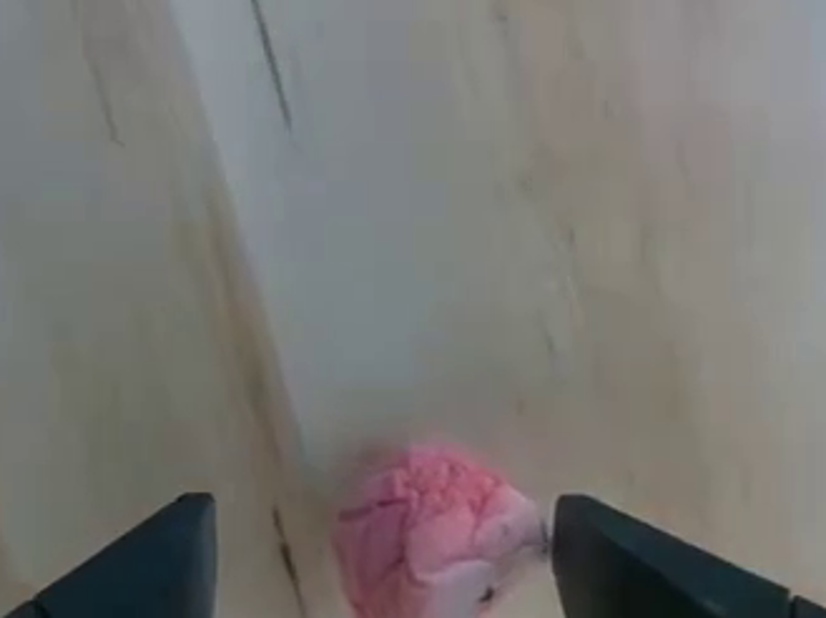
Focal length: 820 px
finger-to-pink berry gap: 0.4 cm
